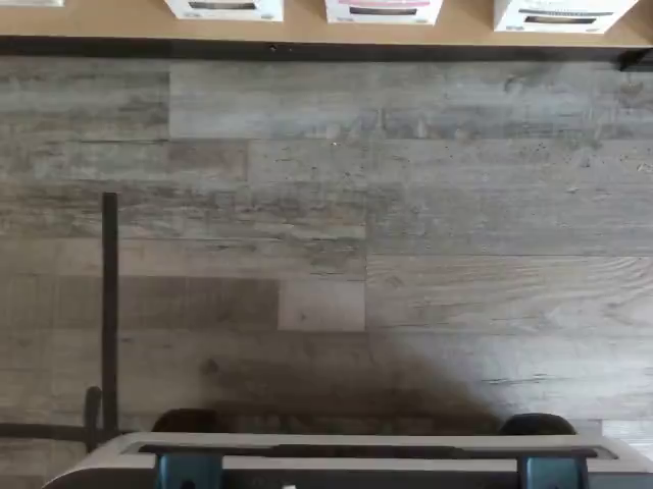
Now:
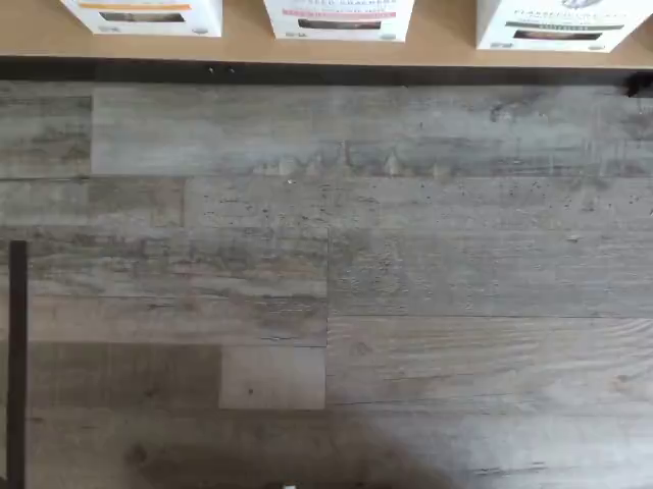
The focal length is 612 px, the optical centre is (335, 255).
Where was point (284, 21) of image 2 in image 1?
[337, 9]
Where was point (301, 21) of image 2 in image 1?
[352, 9]
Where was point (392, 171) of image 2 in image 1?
[421, 134]
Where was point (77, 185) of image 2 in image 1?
[158, 147]
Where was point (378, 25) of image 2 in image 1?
[414, 12]
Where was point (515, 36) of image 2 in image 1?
[526, 20]
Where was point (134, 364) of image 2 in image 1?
[207, 294]
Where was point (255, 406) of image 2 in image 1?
[307, 329]
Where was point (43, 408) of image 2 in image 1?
[132, 330]
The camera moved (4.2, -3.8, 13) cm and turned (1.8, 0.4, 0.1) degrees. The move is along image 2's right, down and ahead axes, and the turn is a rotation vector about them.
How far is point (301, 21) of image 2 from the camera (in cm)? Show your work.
Same point in image 1: (352, 9)
Lens distortion: small
With the camera's turn undone = (352, 9) rotated by (-1.8, -0.4, -0.1) degrees = (347, 31)
Disparity in x = 347 - 301 = 46 px
Pixels from centre = 347 - 335 = 12 px
Depth = (focal length * move right - pixels from centre * move ahead) / disparity = (612 * 4.2 - 12 * 13) / 46 = (2570.4 - 156) / 46 = 2414.4 / 46 = 52.5 cm
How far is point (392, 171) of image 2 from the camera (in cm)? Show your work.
Same point in image 1: (421, 134)
Lens distortion: small
With the camera's turn undone = (421, 134) rotated by (-1.8, -0.4, -0.1) degrees = (416, 154)
Disparity in x = 416 - 392 = 24 px
Pixels from centre = 416 - 335 = 81 px
Depth = (focal length * move right - pixels from centre * move ahead) / disparity = (612 * 4.2 - 81 * 13) / 24 = (2570.4 - 1053) / 24 = 1517.4 / 24 = 63.2 cm
